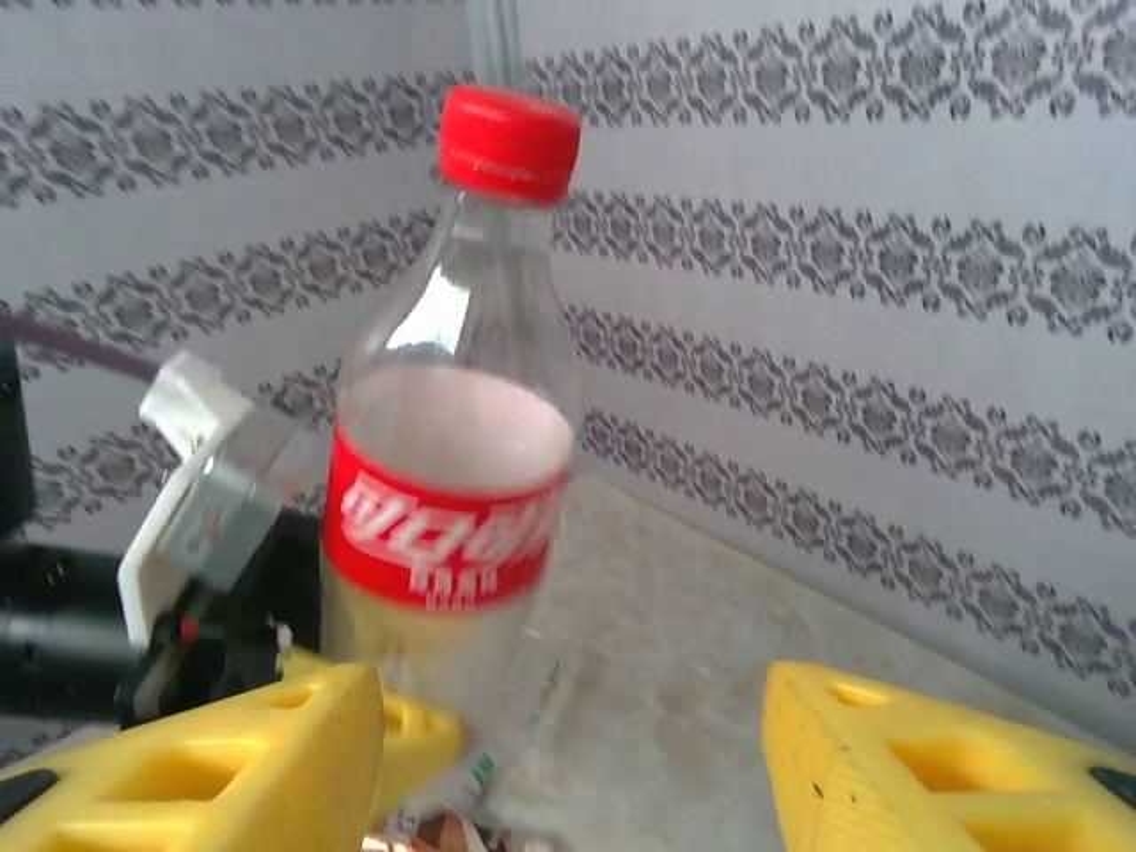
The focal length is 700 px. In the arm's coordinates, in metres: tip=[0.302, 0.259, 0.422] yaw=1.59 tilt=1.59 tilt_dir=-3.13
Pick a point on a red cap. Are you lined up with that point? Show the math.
Red cap: at (510, 142)
Going straight down, the gripper lands: below the image
Error right in the image ≈ -0.005 m
Error up in the image ≈ 0.082 m
Image right, in the arm's axes = (cos(yaw), sin(yaw)) = (cos(1.59), sin(1.59)) = (-0.019, 1.000)
Image up, in the arm's axes = (-sin(yaw), cos(yaw)) = (-1.000, -0.019)
Move = error right × image right + error up × image up = -0.005 × (-0.019, 1.000) + 0.082 × (-1.000, -0.019) = (-0.082, -0.007) m
Goal = tip + move = (0.302, 0.259) + (-0.082, -0.007) = (0.220, 0.252) m
Distance to move = √((-0.082)² + (-0.007)²) = 0.082 m
Lined up (within 0.02 m)? 0.082 ≥ 0.02, so no
